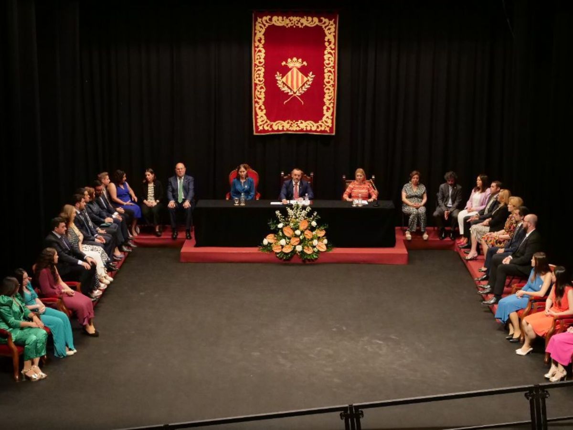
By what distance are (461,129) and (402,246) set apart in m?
2.28

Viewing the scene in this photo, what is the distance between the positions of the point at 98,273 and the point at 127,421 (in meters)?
3.21

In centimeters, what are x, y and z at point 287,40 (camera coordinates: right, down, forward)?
(1, -239, 1166)

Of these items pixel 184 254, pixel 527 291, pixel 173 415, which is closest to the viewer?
pixel 173 415

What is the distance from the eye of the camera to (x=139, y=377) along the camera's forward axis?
685 cm

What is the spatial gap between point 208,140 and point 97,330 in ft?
15.1

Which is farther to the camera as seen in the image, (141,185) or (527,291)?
(141,185)

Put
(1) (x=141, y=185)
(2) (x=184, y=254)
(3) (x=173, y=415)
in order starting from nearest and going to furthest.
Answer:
1. (3) (x=173, y=415)
2. (2) (x=184, y=254)
3. (1) (x=141, y=185)

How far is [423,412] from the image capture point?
619cm

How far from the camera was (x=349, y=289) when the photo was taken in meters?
9.17

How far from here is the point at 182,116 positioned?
11875 millimetres

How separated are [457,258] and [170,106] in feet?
14.7

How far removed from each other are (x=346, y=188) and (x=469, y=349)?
4282mm

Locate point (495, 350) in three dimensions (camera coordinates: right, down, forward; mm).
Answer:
(1837, 1188, 7438)

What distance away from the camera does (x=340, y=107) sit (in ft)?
38.8

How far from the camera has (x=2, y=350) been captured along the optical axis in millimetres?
6699

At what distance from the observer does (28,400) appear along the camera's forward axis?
6395 millimetres

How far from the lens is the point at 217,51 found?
1171cm

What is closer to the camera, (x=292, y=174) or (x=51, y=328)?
(x=51, y=328)

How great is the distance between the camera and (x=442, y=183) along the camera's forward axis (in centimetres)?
1168

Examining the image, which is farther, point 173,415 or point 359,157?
point 359,157

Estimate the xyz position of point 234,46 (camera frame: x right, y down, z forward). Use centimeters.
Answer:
(-72, -232, 1171)

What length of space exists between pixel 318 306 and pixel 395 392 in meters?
2.16
